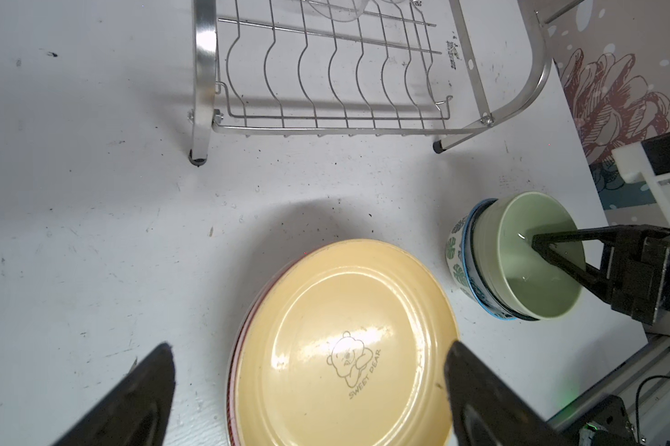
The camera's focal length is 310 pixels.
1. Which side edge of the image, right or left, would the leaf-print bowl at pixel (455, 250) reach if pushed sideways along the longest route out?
left
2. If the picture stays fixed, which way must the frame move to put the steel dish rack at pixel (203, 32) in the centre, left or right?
left
